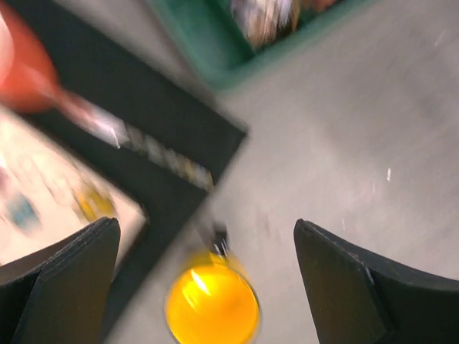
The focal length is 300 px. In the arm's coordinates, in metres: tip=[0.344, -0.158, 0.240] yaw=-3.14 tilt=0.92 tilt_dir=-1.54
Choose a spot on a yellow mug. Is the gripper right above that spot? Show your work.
Yellow mug: at (211, 308)
Where the gripper would land: (214, 208)
Gap right in the image ≈ -0.002 m
Gap up in the image ≈ -0.095 m
Image right, in the arm's axes = (cos(yaw), sin(yaw)) = (cos(-3.14), sin(-3.14)) = (-1.000, -0.002)
Image up, in the arm's axes = (-sin(yaw), cos(yaw)) = (0.002, -1.000)
Move = gap right × image right + gap up × image up = -0.002 × (-1.000, -0.002) + (-0.095) × (0.002, -1.000) = (0.002, 0.095) m
Goal = tip + move = (0.344, -0.158) + (0.002, 0.095) = (0.346, -0.063) m
Length of the move = √(0.002² + 0.095²) = 0.095 m
Lined up (within 0.02 m)? 0.095 ≥ 0.02, so no
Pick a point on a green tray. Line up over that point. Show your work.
Green tray: at (201, 26)
Where the gripper would land: (214, 208)
Gap right in the image ≈ -0.016 m
Gap up in the image ≈ 0.218 m
Image right, in the arm's axes = (cos(yaw), sin(yaw)) = (cos(-3.14), sin(-3.14)) = (-1.000, -0.002)
Image up, in the arm's axes = (-sin(yaw), cos(yaw)) = (0.002, -1.000)
Move = gap right × image right + gap up × image up = -0.016 × (-1.000, -0.002) + 0.218 × (0.002, -1.000) = (0.016, -0.218) m
Goal = tip + move = (0.344, -0.158) + (0.016, -0.218) = (0.360, -0.376) m
Length of the move = √(0.016² + (-0.218)²) = 0.219 m
Lined up before the move (within 0.02 m)? 0.219 ≥ 0.02, so no
